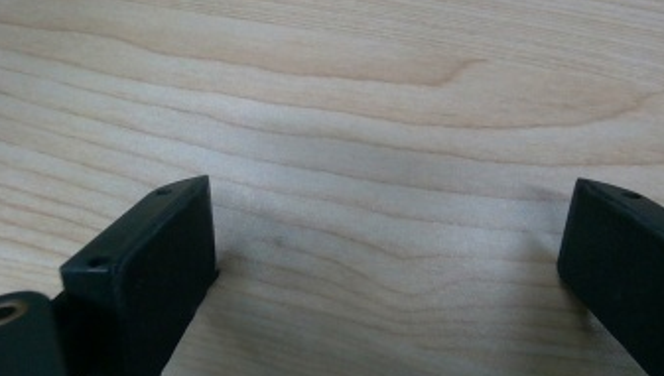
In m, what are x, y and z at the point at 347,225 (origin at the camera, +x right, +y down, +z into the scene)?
(0.004, 0.009, 0.105)

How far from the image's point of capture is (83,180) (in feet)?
0.372

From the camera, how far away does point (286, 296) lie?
3.84 inches

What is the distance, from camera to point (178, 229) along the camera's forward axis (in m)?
0.077

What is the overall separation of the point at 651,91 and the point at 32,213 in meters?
0.172

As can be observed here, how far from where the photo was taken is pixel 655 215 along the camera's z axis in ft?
0.228

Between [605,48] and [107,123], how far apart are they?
150 millimetres

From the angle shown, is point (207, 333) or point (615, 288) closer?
point (615, 288)

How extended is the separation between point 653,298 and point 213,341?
0.083m

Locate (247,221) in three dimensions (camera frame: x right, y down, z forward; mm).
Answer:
(-21, 8, 106)

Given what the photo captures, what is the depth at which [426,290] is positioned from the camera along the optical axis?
0.319 feet

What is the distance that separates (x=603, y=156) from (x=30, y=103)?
0.530ft

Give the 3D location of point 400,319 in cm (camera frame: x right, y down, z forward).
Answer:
(1.5, 2.9, 9.4)

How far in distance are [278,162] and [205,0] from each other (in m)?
0.069

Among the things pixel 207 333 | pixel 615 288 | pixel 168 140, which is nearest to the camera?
pixel 615 288

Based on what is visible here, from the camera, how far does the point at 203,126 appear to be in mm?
120

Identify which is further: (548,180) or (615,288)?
(548,180)

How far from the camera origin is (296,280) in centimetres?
9.9

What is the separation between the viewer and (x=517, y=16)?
136 millimetres

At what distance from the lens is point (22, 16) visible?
0.466 ft

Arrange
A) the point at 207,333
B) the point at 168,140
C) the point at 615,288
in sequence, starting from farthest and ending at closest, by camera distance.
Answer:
the point at 168,140 > the point at 207,333 > the point at 615,288

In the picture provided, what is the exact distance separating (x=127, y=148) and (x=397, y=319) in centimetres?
8.4
